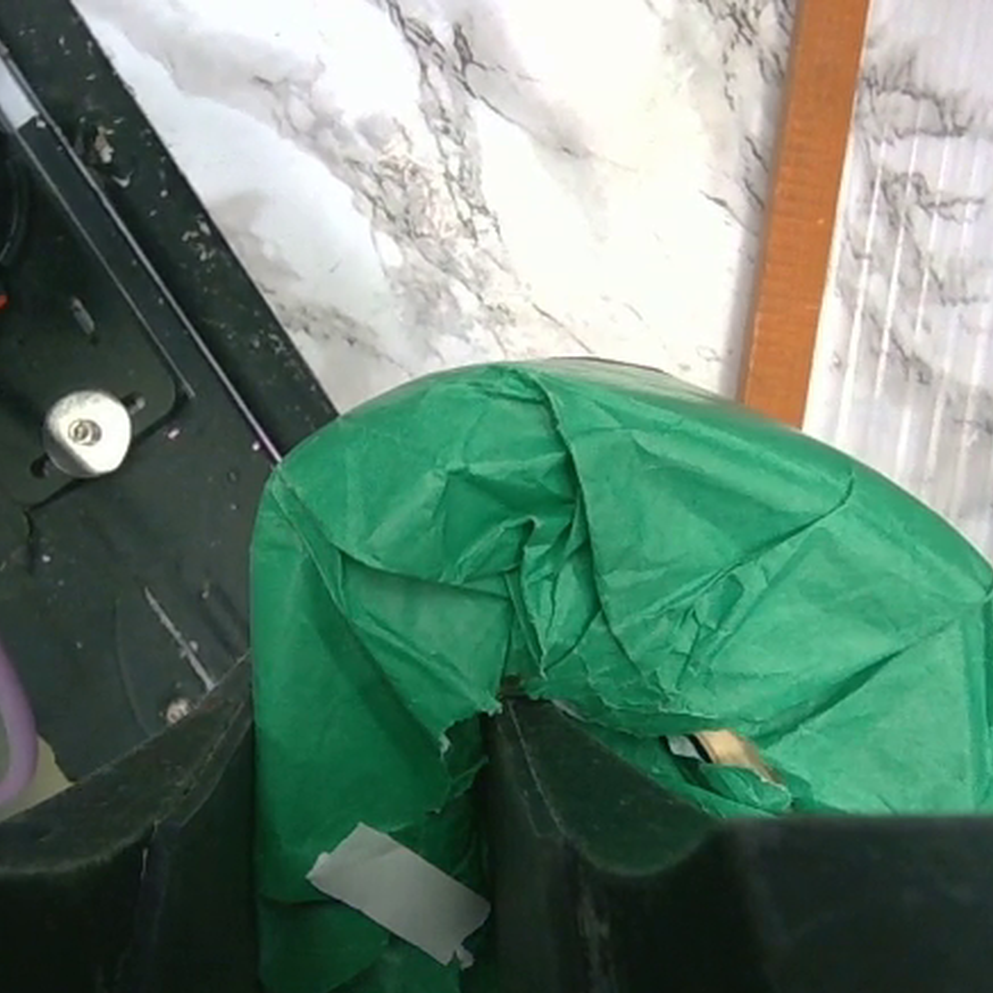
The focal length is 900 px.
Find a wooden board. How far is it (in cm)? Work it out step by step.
Location: (823, 85)
Endpoints: (768, 203), (835, 214)
Apparent size = √((835 - 768)² + (214 - 203)²) = 68 px
Actual size ≈ 2.1 cm
Distance = focal length × actual size / apparent size = 900 × 2.1 / 68 = 27.8 cm
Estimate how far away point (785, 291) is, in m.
0.273
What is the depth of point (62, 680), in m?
0.307
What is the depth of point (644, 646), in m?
0.112
